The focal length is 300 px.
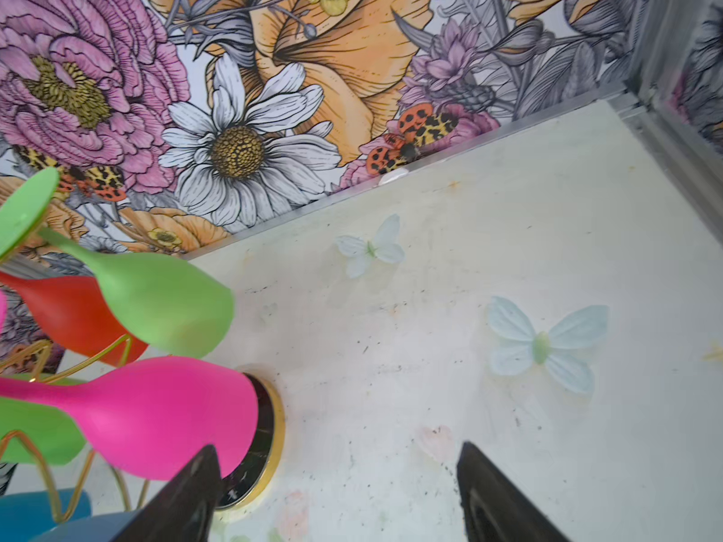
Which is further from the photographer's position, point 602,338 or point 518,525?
point 602,338

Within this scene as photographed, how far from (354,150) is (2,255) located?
438mm

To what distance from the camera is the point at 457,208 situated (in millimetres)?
435

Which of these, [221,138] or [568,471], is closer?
[568,471]

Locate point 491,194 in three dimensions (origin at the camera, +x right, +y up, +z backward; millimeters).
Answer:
(171, 93, -426)

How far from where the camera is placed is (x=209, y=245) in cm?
64.7

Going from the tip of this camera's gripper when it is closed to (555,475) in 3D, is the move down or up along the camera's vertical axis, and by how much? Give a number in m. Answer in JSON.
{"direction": "down", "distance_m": 0.109}

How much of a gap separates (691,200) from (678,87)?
189mm

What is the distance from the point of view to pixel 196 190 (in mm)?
545

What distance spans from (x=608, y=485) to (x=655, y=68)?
468mm

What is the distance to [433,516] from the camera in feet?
0.92

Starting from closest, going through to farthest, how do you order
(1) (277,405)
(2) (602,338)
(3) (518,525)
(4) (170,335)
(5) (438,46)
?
1. (3) (518,525)
2. (4) (170,335)
3. (2) (602,338)
4. (1) (277,405)
5. (5) (438,46)

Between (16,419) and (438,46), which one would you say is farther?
(438,46)

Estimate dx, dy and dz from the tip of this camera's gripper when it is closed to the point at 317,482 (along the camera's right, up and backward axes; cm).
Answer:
(-4.2, -16.7, -23.6)

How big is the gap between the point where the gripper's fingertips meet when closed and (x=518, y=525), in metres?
0.05

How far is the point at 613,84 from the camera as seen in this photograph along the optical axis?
1.514ft

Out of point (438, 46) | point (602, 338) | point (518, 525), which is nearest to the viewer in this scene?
point (518, 525)

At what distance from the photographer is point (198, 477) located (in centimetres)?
7.4

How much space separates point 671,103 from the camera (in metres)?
0.43

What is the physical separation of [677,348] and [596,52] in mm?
362

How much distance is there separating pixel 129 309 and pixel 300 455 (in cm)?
24.3

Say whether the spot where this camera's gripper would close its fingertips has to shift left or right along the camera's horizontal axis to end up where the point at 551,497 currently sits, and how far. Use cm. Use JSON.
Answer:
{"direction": "right", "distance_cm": 16.7}

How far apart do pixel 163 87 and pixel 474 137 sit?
46.5cm

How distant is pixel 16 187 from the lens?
506 millimetres

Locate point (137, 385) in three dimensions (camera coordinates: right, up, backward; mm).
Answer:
(-137, -65, -171)

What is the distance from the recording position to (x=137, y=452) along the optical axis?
163mm

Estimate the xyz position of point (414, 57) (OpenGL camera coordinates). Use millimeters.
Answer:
(65, 257, -413)
